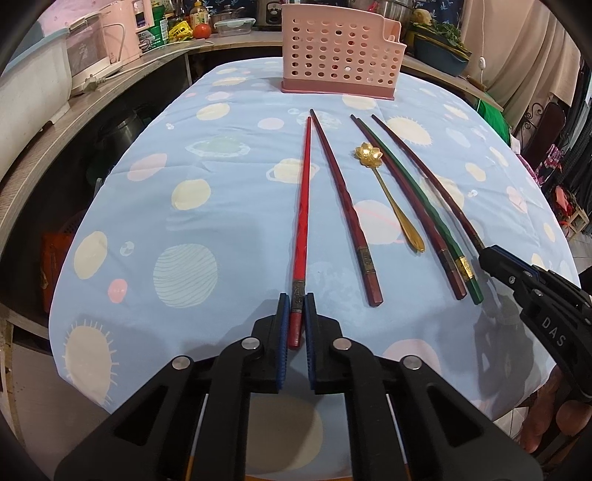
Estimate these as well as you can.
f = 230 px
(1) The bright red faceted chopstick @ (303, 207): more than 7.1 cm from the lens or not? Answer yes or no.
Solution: Yes.
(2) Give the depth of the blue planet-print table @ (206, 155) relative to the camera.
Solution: Approx. 19.8 cm.
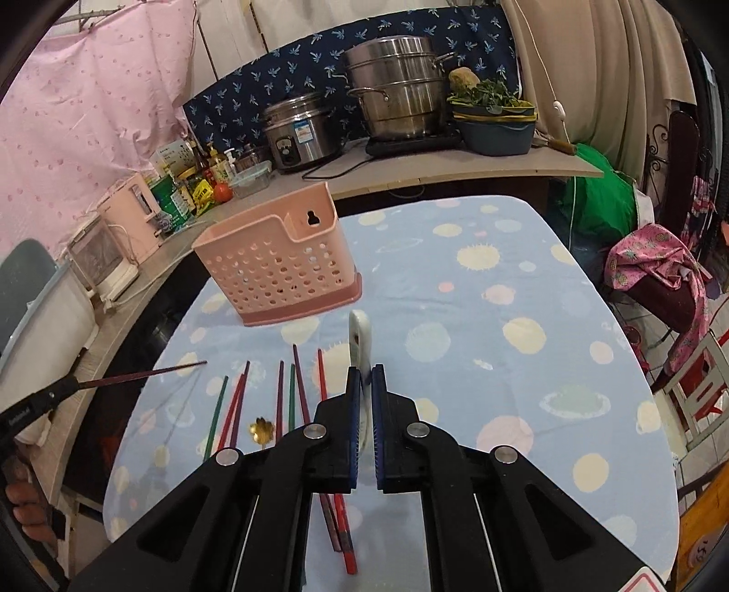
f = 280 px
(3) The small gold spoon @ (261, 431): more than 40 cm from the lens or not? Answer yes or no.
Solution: No.
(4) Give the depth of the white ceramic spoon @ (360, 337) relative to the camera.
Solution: Approx. 12.0 cm.
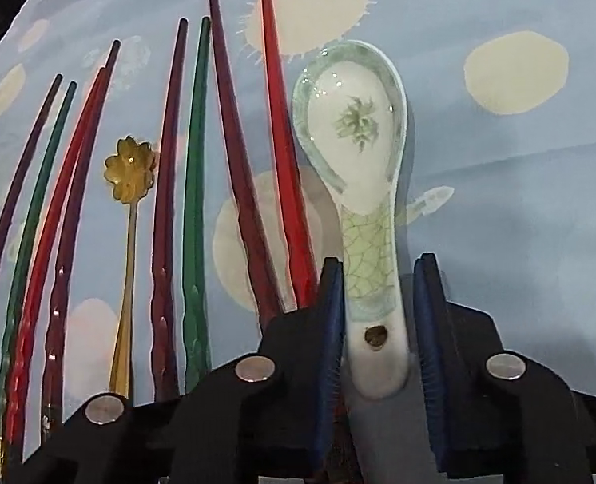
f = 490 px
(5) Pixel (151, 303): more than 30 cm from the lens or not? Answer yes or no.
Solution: No.
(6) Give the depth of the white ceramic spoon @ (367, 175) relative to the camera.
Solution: Approx. 14.4 cm.
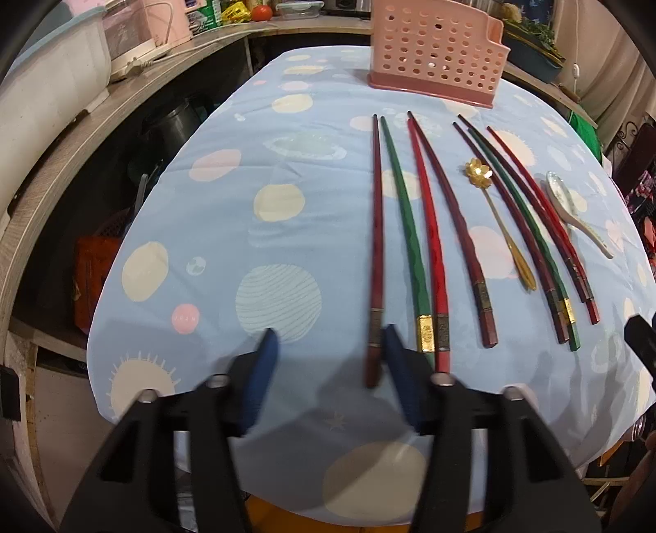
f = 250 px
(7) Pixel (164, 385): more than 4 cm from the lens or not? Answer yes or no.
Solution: Yes.
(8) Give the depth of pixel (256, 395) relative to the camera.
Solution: Approx. 7.9 cm.
